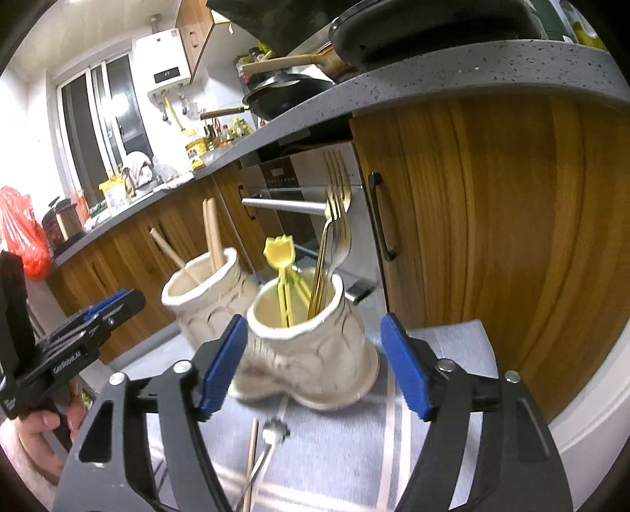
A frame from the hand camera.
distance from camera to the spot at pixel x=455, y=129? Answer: That's 8.0 inches.
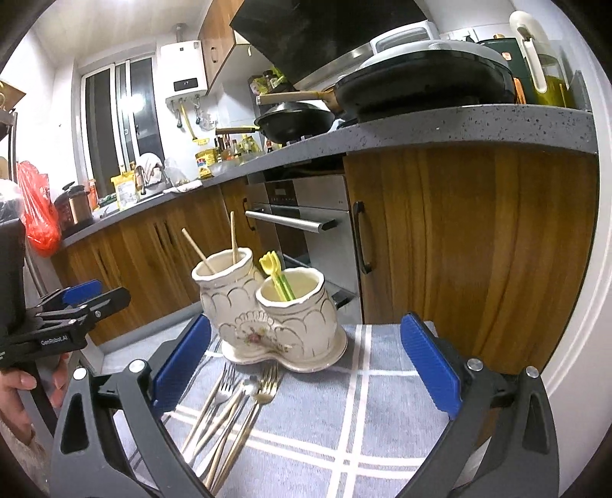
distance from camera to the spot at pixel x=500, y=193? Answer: That's 8.1 inches.
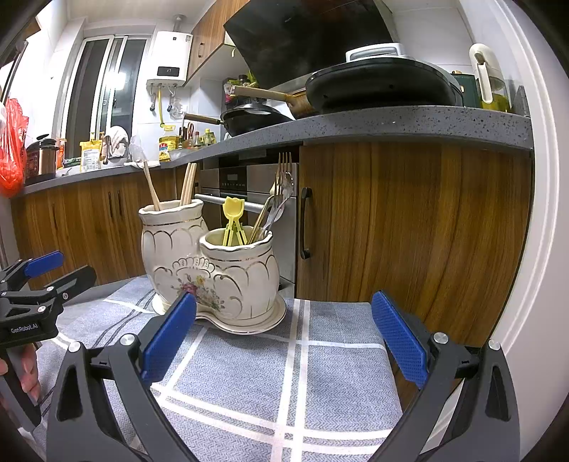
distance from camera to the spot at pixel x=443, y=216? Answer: That's 9.7 inches.
